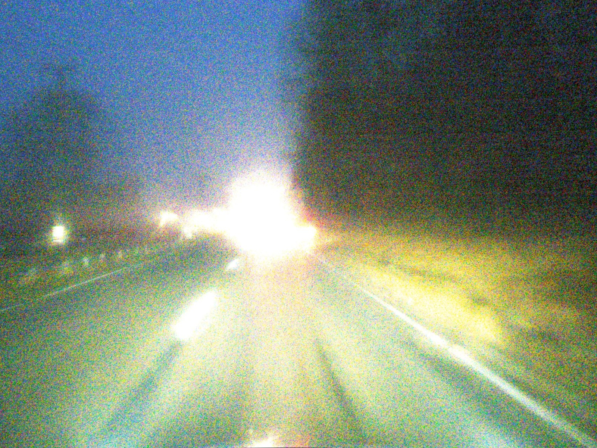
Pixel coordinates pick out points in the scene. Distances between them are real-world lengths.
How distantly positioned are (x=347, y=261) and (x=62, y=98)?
39.5 ft

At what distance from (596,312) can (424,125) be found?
21875 mm

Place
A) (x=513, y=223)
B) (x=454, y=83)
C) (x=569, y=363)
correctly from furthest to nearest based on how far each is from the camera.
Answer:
(x=454, y=83)
(x=513, y=223)
(x=569, y=363)

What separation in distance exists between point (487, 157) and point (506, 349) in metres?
13.1

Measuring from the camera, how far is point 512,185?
57.9 feet

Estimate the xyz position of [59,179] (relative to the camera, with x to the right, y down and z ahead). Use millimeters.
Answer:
(-8921, -1588, 22239)

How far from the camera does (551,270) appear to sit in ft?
42.7

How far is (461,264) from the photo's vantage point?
15.4 metres

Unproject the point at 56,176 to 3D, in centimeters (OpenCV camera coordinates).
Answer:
(-902, -171, 2226)

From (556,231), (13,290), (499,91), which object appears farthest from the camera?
(499,91)

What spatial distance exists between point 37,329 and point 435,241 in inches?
564

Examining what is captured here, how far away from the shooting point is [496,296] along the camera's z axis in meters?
11.0

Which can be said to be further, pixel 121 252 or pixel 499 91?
pixel 121 252

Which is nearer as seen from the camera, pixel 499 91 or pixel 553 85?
pixel 499 91

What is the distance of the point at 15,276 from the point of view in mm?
15178

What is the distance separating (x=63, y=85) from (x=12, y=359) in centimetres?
1762

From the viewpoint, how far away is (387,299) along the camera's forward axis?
12.8m

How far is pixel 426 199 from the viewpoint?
2636 centimetres

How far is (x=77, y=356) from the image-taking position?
6912 millimetres

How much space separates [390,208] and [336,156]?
967 centimetres

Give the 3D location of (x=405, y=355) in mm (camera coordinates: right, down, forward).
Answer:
(1262, 1486, 7188)

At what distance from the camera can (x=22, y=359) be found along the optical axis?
6.70m

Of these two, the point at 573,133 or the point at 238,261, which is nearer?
the point at 573,133
